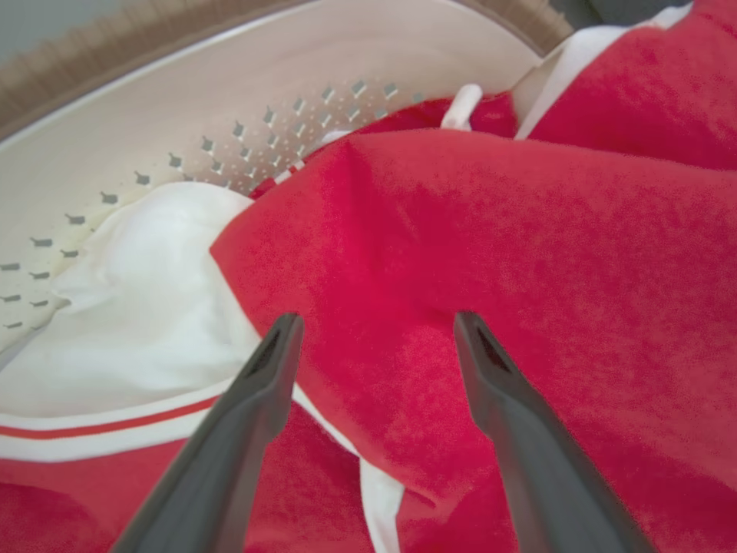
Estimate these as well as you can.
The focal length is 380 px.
| point 551,481 camera distance | 2.3 inches |
| closer to camera (point 67,232 vs point 188,202) | Point 67,232 |
| point 127,402 range from camera | 6.0 inches |
